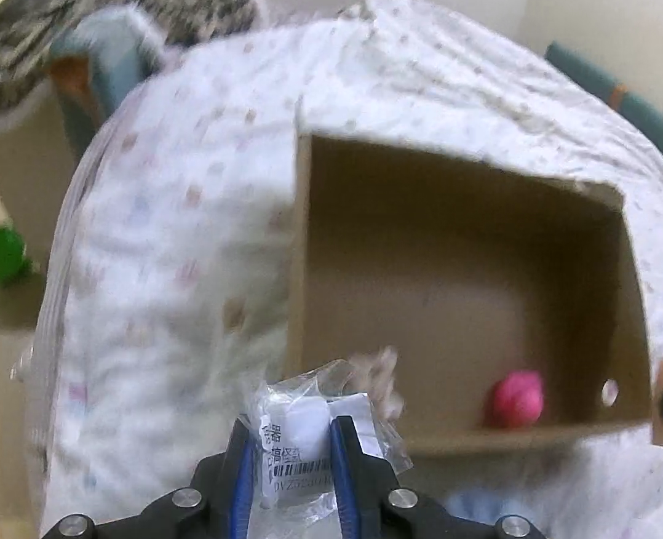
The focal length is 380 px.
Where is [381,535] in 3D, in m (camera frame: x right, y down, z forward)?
(0.012, 0.053, 0.062)

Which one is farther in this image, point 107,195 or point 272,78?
point 272,78

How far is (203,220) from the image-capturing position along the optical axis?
0.36 m

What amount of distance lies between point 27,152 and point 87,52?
1.211ft

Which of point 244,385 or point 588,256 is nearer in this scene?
point 244,385

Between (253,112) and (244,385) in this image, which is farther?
(253,112)

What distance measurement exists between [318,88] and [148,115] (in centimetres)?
39.5

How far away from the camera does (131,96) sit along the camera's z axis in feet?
1.46

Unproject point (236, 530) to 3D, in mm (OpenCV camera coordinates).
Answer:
(-19, 54, 63)

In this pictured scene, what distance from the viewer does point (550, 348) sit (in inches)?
12.43

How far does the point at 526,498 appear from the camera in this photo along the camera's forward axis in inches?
9.06

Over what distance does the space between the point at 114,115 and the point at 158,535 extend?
513 mm

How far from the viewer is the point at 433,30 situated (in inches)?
44.05

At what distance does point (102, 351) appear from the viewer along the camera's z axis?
253mm

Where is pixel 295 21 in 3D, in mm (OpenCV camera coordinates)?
(-107, -952, 1219)

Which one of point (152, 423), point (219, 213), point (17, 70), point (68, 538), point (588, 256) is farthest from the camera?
point (17, 70)

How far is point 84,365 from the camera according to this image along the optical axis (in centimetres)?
24.9

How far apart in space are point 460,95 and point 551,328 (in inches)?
26.63

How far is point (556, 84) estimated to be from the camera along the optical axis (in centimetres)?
97.4

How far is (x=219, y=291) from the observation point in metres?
0.31

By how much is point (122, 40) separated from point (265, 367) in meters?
0.50

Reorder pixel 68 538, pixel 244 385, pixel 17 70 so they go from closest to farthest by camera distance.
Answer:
pixel 68 538 < pixel 244 385 < pixel 17 70

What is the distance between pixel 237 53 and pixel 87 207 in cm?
54.3
